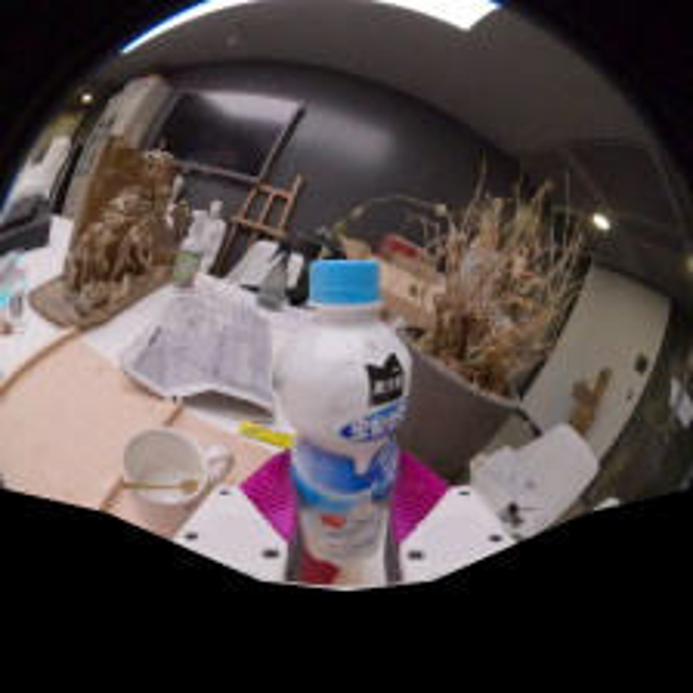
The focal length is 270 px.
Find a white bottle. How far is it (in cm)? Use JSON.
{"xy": [344, 419], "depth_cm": 8.6}
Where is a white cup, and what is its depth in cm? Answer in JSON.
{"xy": [165, 468], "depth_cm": 21.9}
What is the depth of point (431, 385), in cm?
30.3
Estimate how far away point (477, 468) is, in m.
0.957
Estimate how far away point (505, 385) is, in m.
0.389
